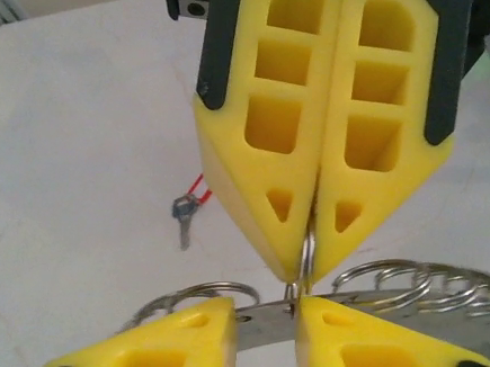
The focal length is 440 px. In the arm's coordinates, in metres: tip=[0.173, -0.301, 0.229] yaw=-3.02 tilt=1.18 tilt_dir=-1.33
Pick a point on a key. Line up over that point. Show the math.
Key: pixel (186, 205)
Going straight down, the gripper lands: below the picture
Gap right in the picture ≈ -0.134 m
Gap up in the picture ≈ 0.190 m
Picture right, in the arm's axes = (cos(yaw), sin(yaw)) = (cos(-3.02), sin(-3.02)) = (-0.993, -0.121)
Picture up, in the arm's axes = (-sin(yaw), cos(yaw)) = (0.121, -0.993)
Move = gap right × picture right + gap up × picture up = -0.134 × (-0.993, -0.121) + 0.190 × (0.121, -0.993) = (0.156, -0.172) m
Target = tip + move = (0.173, -0.301) + (0.156, -0.172) = (0.329, -0.473) m
Length of the move = √(0.156² + (-0.172)²) = 0.232 m
Already lined up (within 0.02 m)? 0.232 ≥ 0.02, so no
